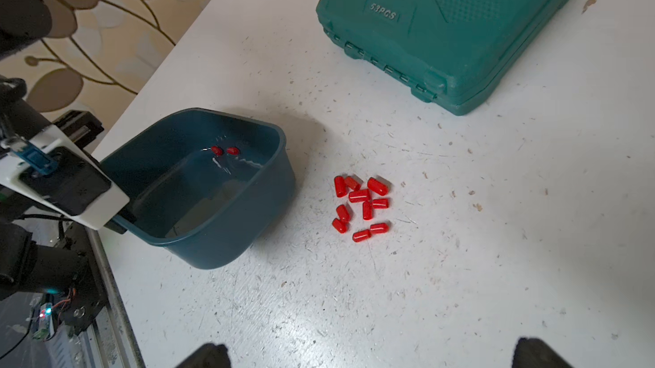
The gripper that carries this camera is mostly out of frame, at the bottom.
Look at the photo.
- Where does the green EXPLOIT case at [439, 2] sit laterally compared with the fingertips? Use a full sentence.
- Centering the tool tip on the green EXPLOIT case calls for a sideways translation of 0.072 m to the right.
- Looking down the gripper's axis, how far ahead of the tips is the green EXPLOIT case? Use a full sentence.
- Projected onto the approach axis, the distance from the fingertips to the green EXPLOIT case comes to 0.283 m.
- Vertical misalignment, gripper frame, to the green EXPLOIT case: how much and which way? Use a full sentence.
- In the end effector frame, the vertical misalignment between the approach axis and the green EXPLOIT case is 0.112 m up.
